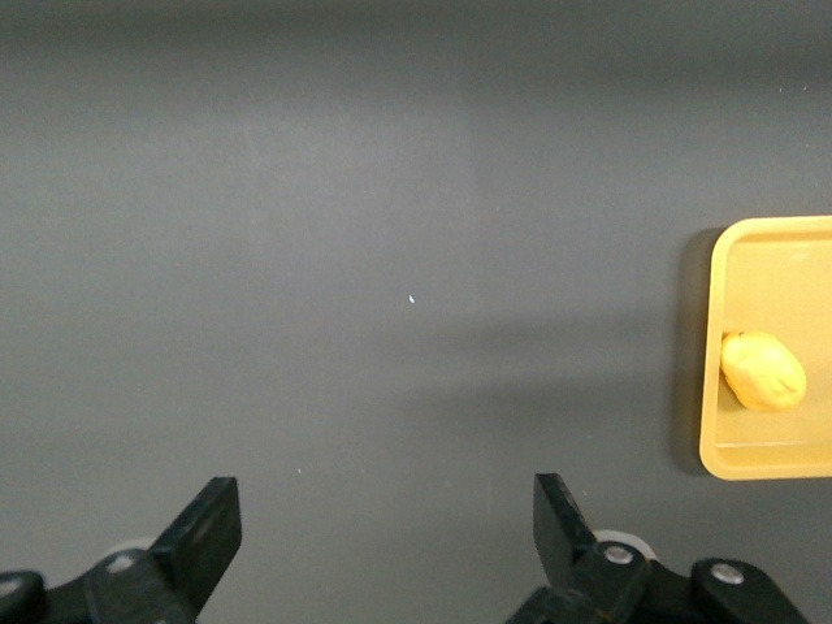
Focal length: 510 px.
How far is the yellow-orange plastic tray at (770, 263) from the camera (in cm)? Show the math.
True size ≈ 26.6 cm
Edge pixels: (765, 219), (765, 477)
Apparent size = 477 - 219 = 258 px
Depth = focal length · true size / apparent size = 510 · 26.6 / 258 = 52.6 cm
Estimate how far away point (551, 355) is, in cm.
51.8
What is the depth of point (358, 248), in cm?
49.7
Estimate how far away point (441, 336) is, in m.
0.513
